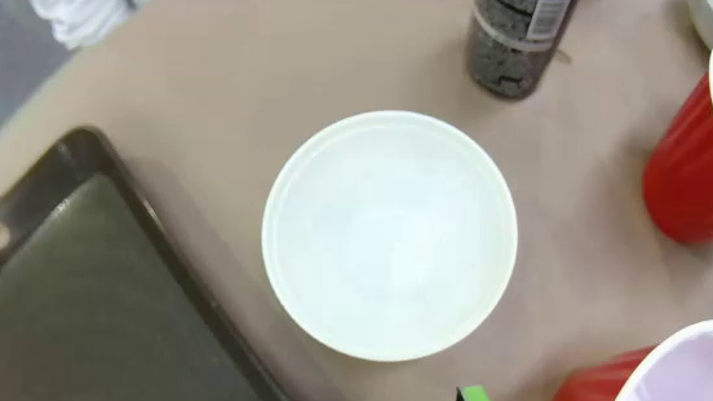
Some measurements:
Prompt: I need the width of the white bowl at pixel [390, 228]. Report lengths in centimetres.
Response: 11 cm

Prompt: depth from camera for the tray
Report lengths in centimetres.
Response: 26 cm

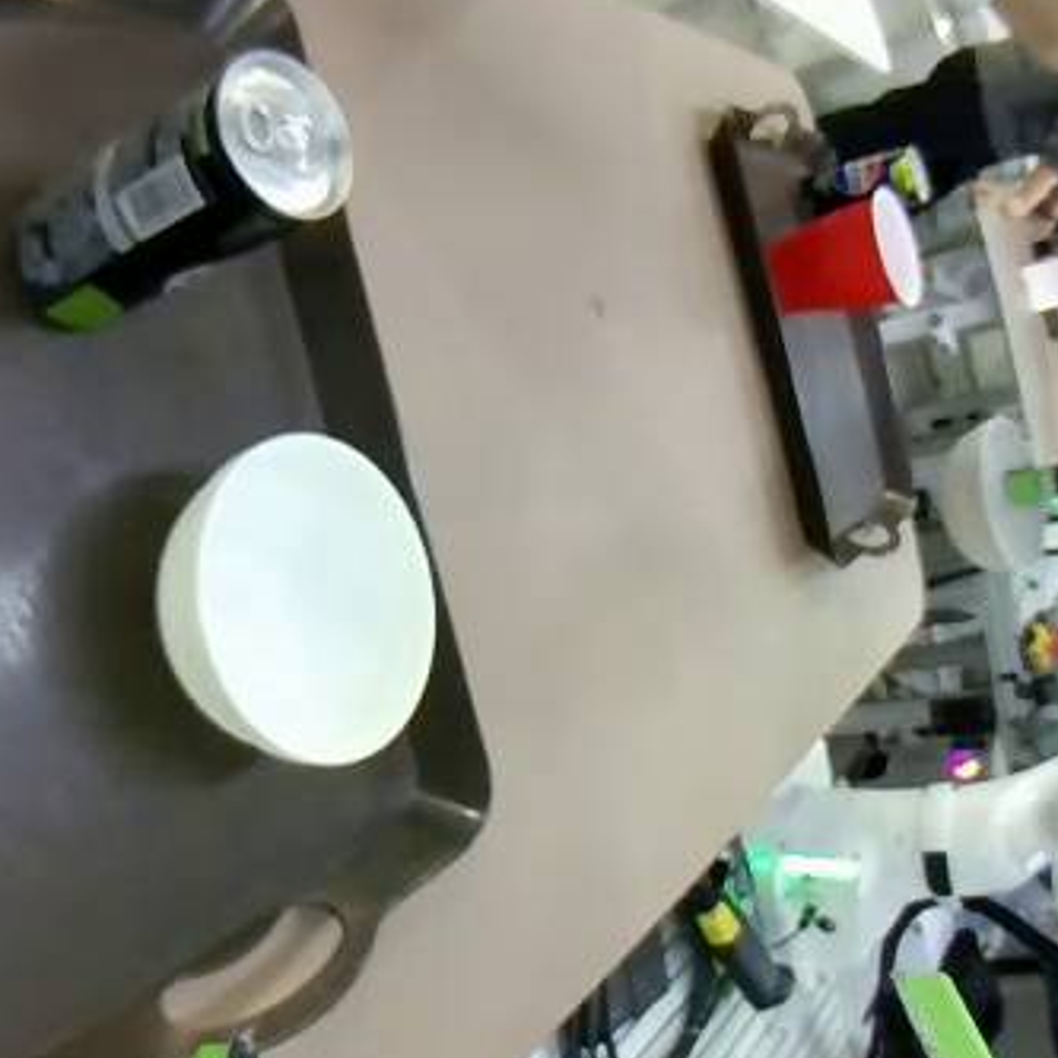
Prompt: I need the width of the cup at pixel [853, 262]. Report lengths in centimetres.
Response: 8 cm

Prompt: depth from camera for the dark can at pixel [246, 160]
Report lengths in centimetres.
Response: 29 cm

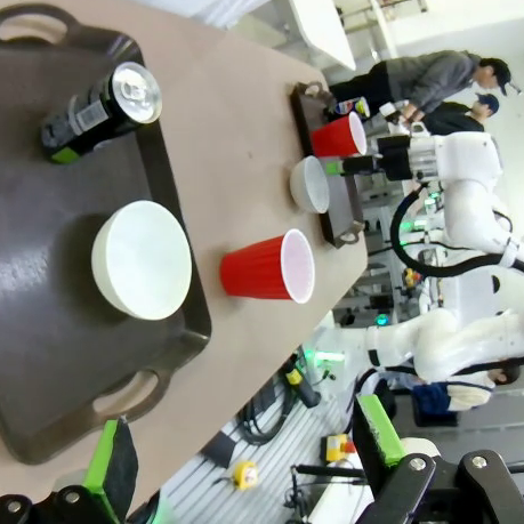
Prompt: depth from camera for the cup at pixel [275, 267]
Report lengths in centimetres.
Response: 51 cm

